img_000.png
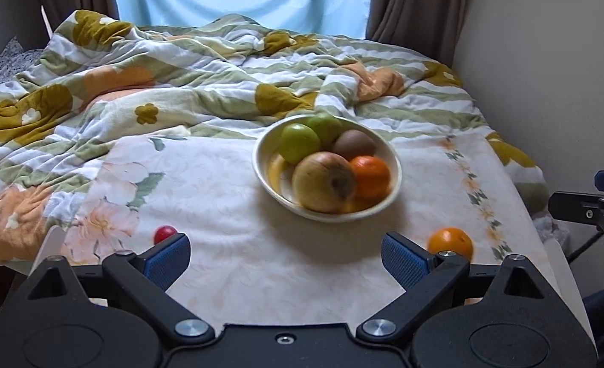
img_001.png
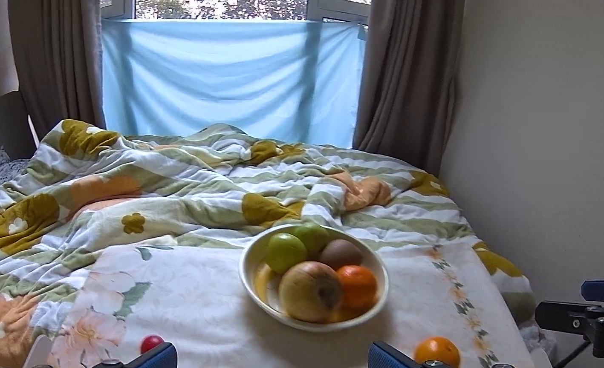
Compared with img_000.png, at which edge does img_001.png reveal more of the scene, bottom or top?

top

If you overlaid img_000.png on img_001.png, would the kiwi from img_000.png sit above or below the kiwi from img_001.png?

above

